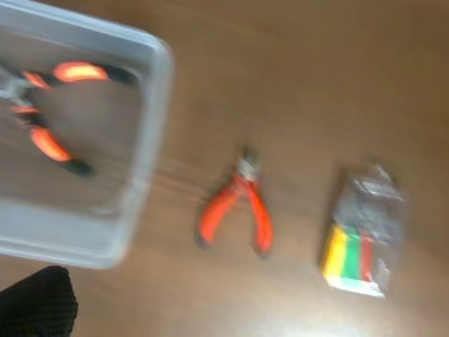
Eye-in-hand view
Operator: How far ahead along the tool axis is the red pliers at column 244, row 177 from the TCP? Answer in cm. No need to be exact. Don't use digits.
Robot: Thirty centimetres.
